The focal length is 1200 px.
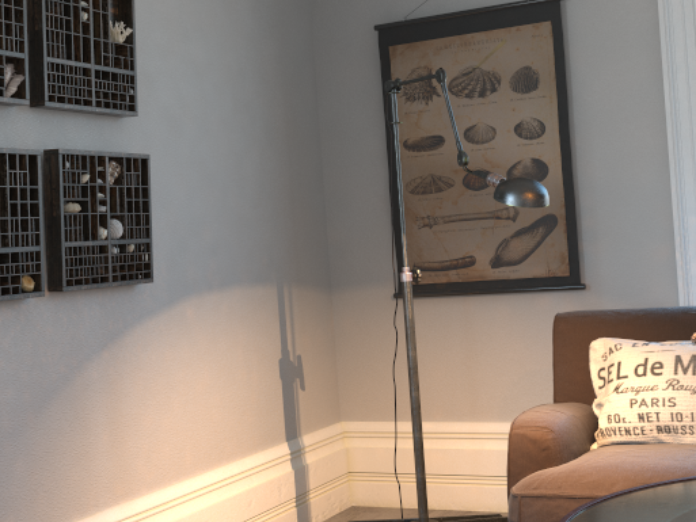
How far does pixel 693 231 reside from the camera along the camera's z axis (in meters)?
4.53

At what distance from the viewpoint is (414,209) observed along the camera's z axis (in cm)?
496

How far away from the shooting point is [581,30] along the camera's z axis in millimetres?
4686

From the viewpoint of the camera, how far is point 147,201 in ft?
12.6

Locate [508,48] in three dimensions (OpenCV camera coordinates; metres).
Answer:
(0.62, -0.84, 4.77)

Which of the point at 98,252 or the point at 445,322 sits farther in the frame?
the point at 445,322

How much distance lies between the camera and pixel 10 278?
10.7 feet

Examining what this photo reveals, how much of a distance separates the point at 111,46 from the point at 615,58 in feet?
6.50

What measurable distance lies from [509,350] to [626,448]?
1.20 m

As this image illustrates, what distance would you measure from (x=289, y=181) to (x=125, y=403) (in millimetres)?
1439

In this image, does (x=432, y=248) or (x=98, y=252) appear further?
(x=432, y=248)

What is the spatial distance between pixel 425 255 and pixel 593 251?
0.68 meters

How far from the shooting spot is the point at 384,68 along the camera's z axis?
4.98 m

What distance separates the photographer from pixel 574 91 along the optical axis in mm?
4708

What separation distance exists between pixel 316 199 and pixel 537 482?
1.94 meters

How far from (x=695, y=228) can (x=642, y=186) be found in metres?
0.25

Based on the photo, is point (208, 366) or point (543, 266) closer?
point (208, 366)

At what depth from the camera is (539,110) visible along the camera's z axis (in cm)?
473

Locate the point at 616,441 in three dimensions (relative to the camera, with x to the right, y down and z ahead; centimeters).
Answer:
(83, 56, 382)

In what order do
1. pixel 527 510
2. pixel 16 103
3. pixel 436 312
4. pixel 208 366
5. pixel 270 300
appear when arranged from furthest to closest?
pixel 436 312 > pixel 270 300 > pixel 208 366 > pixel 527 510 > pixel 16 103

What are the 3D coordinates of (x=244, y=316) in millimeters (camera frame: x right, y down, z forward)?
(-386, 208, 4487)

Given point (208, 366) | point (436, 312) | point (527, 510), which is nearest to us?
point (527, 510)

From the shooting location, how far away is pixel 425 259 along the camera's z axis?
4.97 meters
